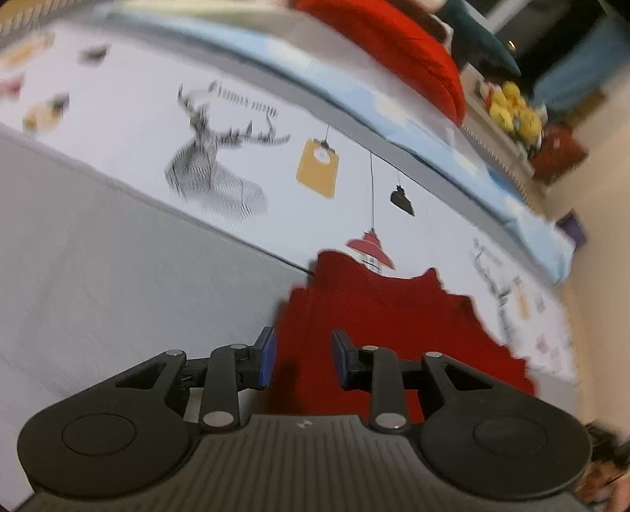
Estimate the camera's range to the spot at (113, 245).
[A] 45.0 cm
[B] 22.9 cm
B
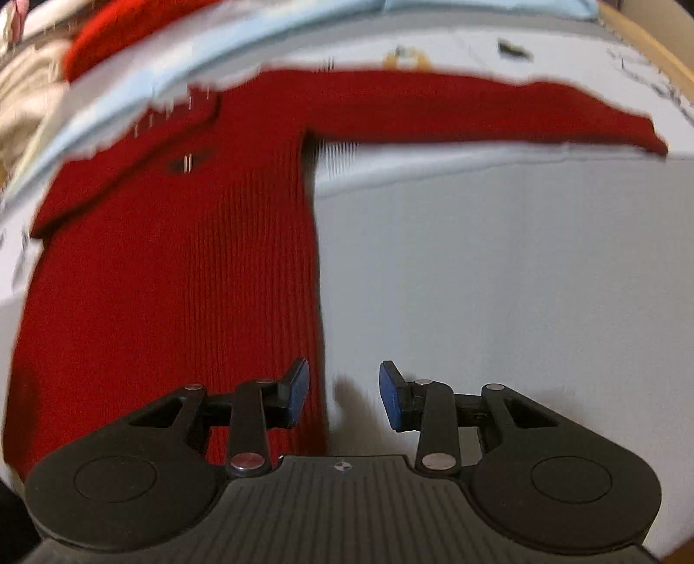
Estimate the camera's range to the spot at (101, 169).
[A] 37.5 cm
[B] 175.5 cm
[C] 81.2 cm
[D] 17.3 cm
A
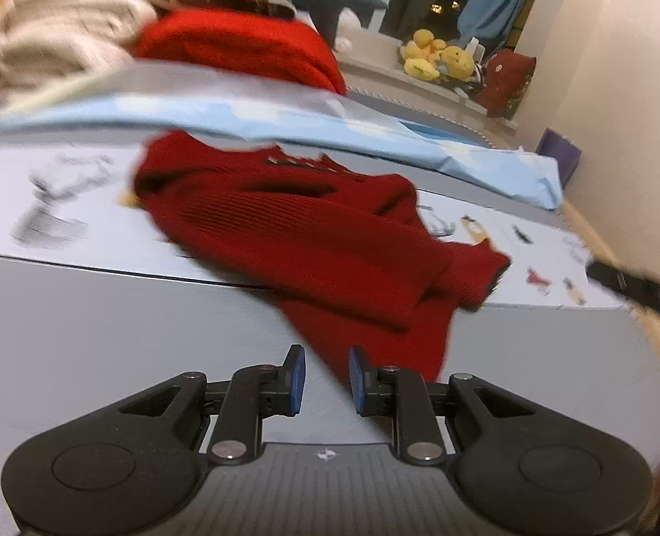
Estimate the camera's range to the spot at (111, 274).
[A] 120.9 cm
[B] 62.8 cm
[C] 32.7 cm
C
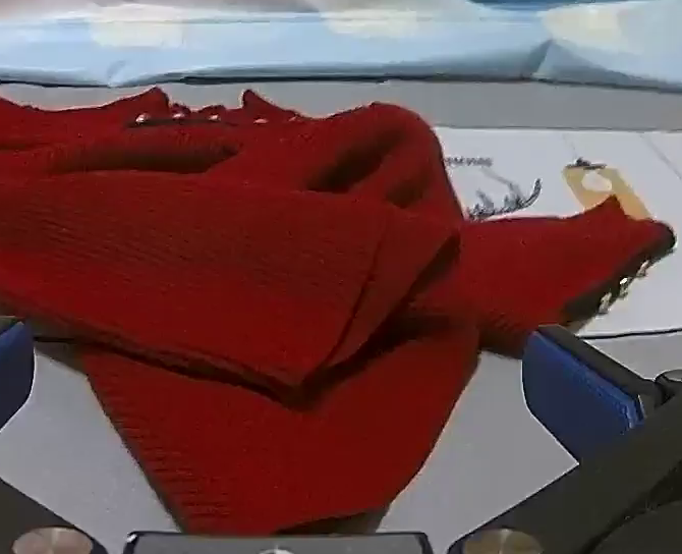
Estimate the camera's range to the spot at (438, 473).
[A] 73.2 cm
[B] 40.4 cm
B
